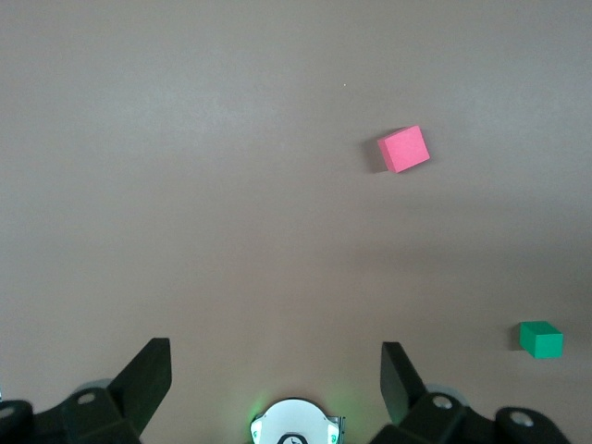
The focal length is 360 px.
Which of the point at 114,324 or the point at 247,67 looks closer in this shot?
the point at 247,67

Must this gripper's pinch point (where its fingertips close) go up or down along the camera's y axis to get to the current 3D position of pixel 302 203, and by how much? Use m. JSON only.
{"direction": "up", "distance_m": 0.103}

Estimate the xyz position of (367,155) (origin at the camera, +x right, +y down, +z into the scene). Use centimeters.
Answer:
(12.4, -12.6, 64.7)

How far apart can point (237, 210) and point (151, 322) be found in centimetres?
29.9

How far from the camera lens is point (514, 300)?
0.698 m

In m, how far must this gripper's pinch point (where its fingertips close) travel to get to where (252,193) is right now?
0.524

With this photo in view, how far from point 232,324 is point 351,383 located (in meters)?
0.279

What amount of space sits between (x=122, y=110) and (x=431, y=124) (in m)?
0.553

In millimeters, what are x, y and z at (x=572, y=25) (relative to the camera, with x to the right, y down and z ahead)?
(452, -332, 591)

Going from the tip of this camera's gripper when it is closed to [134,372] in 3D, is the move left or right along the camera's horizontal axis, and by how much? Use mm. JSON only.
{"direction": "left", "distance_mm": 45}

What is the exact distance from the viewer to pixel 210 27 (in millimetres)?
608

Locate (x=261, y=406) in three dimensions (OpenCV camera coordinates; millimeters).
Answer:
(-81, 388, 766)

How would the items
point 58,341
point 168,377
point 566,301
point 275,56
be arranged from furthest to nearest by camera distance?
point 58,341
point 566,301
point 275,56
point 168,377

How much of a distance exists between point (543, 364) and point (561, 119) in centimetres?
48.3

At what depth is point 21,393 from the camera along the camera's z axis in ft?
2.550

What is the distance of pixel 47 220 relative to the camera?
691 mm

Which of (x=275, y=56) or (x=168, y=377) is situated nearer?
(x=168, y=377)

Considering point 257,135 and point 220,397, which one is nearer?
point 257,135

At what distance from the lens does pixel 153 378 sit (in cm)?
13.3

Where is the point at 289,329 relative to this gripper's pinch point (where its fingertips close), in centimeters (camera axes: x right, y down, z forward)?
(-1.0, 14.8, 56.1)

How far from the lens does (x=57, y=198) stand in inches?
26.81

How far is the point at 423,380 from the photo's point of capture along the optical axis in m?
0.742

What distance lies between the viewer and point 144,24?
0.610m

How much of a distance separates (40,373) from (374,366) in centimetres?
71.3

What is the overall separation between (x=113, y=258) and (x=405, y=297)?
0.581 metres

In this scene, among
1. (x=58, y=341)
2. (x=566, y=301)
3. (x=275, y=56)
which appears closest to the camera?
(x=275, y=56)

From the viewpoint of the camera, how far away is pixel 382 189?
25.93 inches
